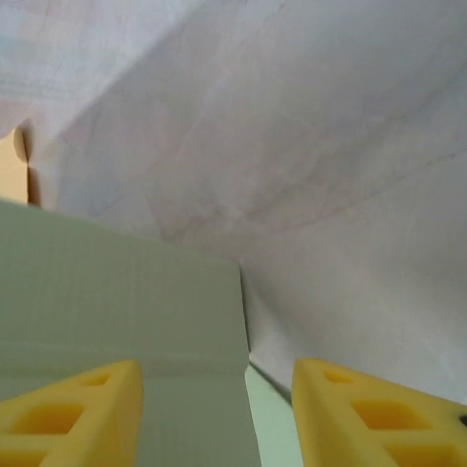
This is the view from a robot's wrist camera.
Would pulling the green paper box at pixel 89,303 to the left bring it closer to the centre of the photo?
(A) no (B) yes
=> A
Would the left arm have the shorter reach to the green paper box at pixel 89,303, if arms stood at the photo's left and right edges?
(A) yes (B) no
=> A
